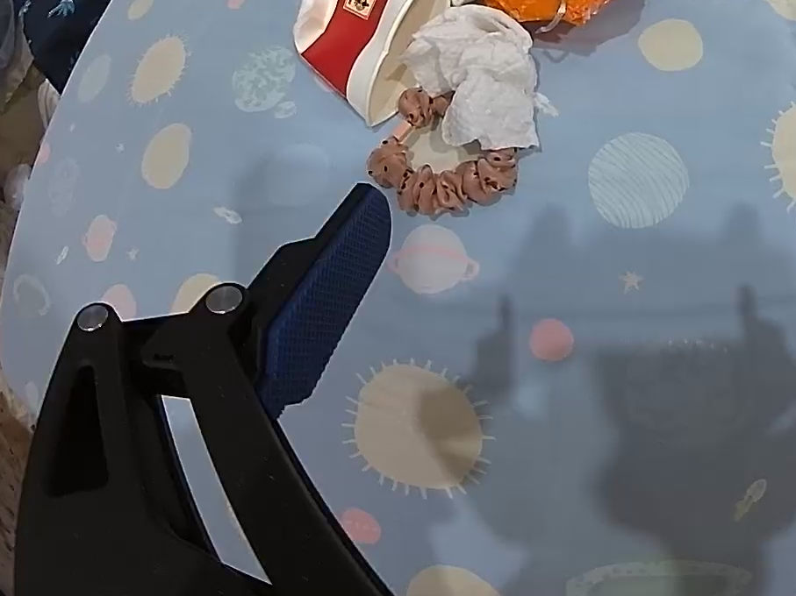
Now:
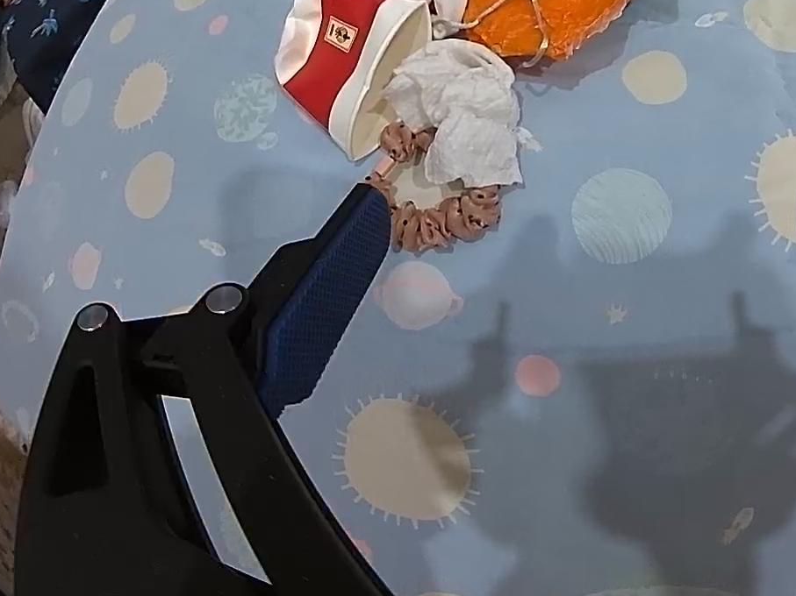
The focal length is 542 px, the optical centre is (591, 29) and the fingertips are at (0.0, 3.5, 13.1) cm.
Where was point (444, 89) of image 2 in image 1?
[463, 53]
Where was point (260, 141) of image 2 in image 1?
[277, 110]
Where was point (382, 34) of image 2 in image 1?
[400, 1]
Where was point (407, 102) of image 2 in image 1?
[426, 66]
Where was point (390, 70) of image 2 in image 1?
[409, 35]
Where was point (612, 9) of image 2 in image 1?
out of view
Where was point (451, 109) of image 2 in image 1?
[469, 72]
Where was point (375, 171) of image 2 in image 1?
[392, 135]
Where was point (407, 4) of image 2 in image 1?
out of view
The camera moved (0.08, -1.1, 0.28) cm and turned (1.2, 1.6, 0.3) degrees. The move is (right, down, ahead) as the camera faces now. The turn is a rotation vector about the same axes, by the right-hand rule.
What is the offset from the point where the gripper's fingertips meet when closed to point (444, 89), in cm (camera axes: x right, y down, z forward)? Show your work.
In image 1: (463, 53)
Lens distortion: small
Corrected for the turn = (463, 53) rotated by (-1.2, -1.6, -0.3) degrees = (447, 65)
Disparity in y = 65 - 89 = -24 px
Pixels from centre = 65 - 29 = 36 px
Depth = (focal length × move down - pixels from centre × move ahead) / disparity = (542 × (-1.1) - 36 × 0.28) / (-24) = (-596.2 - 10.08) / (-24) = -606.28 / (-24) = 25.3 cm
Right of the camera ≈ -7.1 cm
Down from the camera ≈ 2.9 cm
Offset = (right, down, depth) - fingertips = (-7.1, 2.9, 25.3) - (0.0, 3.5, 13.1) = (-7.1, -0.6, 12.2) cm
Would the fingertips close on that exact spot? no
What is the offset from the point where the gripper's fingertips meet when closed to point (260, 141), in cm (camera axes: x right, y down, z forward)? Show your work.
In image 1: (277, 110)
Lens distortion: too large to triangulate
Depth ≈ 27.0 cm
Right of the camera ≈ -19.5 cm
Down from the camera ≈ 6.6 cm
Offset = (right, down, depth) - fingertips = (-19.5, 6.6, 27.0) - (0.0, 3.5, 13.1) = (-19.5, 3.1, 13.9) cm
Would the fingertips close on that exact spot? no
